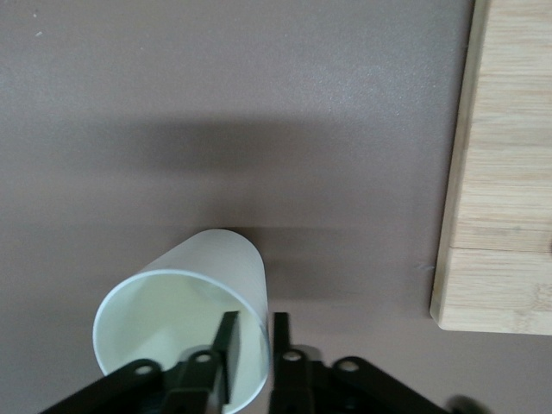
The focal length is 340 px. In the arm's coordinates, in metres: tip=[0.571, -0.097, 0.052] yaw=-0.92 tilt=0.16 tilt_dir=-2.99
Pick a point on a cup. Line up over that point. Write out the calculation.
Cup: at (164, 312)
Going straight down, the gripper lands at: (255, 329)
Offset right in the image ≈ -0.053 m
Offset up in the image ≈ -0.002 m
Image right, in the arm's axes = (cos(yaw), sin(yaw)) = (cos(-0.92), sin(-0.92)) = (0.606, -0.796)
Image up, in the arm's axes = (-sin(yaw), cos(yaw)) = (0.796, 0.606)
Move = offset right * image right + offset up * image up = -0.053 * (0.606, -0.796) + (-0.002) * (0.796, 0.606) = (-0.034, 0.041) m
Goal = tip + move = (0.571, -0.097) + (-0.034, 0.041) = (0.537, -0.056) m
Distance to move = sqrt((-0.034)^2 + 0.041^2) = 0.053 m
Lined up before moving (within 0.02 m)? 0.053 >= 0.02, so no
